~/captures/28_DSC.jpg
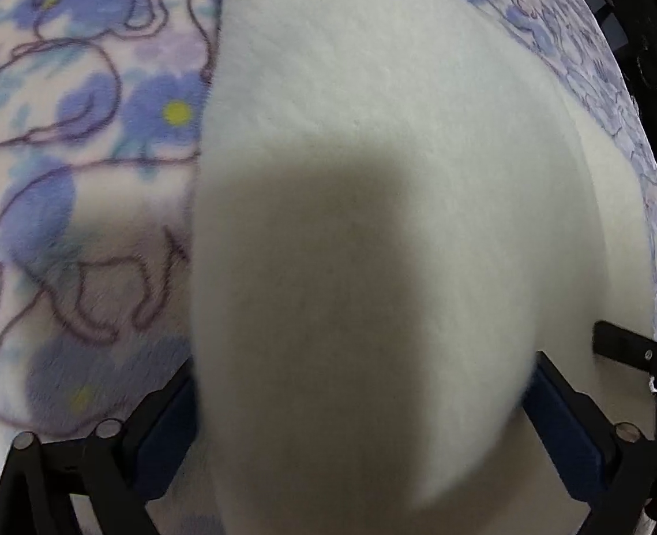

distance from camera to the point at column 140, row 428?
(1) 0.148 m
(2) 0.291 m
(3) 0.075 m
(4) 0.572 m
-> 3
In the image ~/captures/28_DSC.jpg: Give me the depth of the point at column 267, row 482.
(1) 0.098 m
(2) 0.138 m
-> 1
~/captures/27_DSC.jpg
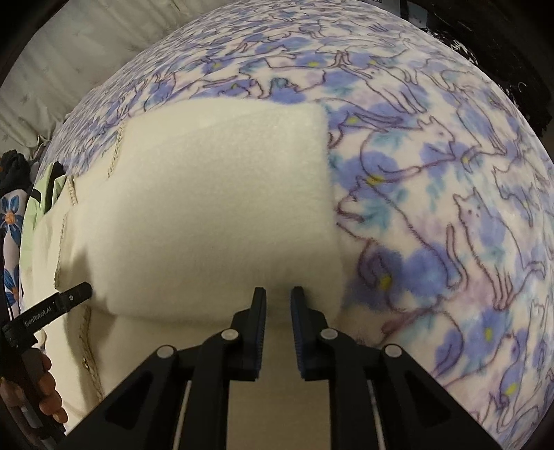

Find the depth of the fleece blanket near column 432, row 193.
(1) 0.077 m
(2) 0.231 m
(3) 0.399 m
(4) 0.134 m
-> 4
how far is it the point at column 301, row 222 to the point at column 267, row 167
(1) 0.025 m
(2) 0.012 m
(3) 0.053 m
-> 3
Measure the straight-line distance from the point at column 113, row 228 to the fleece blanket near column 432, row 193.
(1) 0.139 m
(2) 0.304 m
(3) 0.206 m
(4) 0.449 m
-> 2
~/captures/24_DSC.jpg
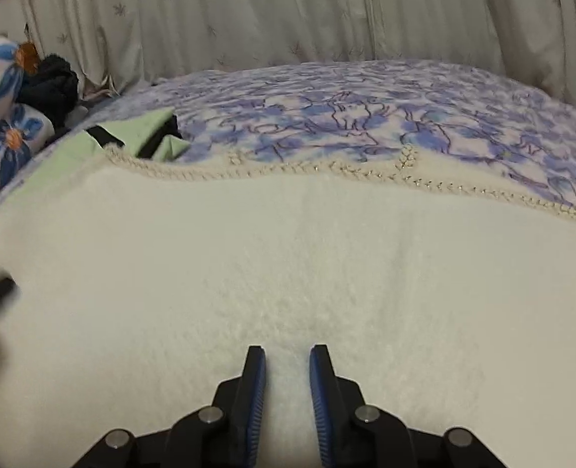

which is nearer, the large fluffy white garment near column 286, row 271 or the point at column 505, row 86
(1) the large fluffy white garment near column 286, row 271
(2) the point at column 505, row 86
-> 1
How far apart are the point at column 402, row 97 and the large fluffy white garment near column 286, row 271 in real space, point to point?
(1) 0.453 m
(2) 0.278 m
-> 1
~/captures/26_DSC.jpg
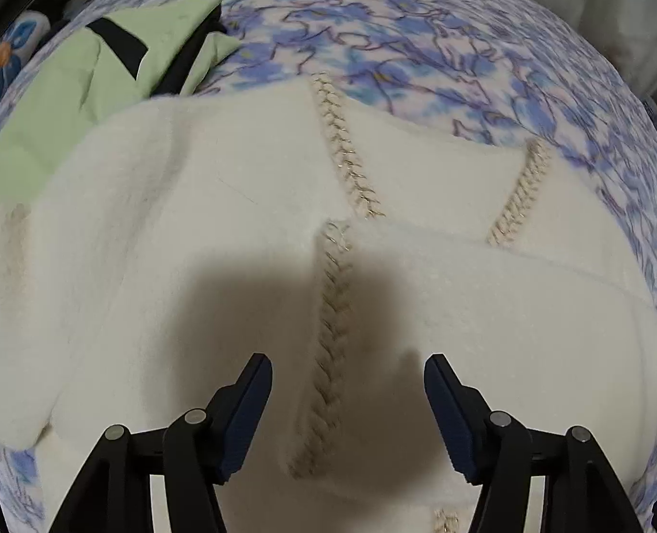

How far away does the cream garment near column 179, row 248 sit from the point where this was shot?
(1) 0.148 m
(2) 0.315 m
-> 1
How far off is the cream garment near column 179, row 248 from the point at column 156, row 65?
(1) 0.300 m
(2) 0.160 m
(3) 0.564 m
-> 2
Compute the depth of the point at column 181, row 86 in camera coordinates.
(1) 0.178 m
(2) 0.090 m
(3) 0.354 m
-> 1
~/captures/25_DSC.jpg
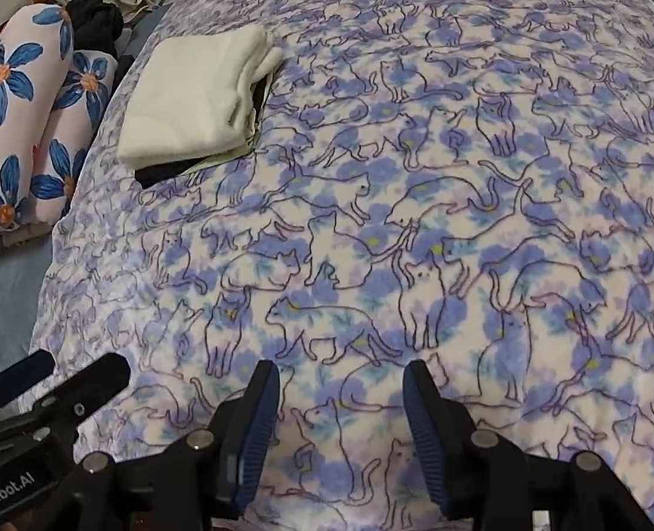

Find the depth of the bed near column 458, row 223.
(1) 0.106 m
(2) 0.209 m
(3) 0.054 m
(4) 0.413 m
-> 4
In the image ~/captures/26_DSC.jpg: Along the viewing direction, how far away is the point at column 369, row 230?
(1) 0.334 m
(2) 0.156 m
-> 2
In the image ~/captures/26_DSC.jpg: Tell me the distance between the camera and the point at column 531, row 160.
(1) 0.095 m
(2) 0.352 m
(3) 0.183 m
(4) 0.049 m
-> 3
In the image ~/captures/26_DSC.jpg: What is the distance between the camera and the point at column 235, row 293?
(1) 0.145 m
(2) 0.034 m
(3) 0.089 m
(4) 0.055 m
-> 1
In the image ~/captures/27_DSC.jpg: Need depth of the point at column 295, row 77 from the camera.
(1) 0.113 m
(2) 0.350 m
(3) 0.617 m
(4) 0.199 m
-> 4
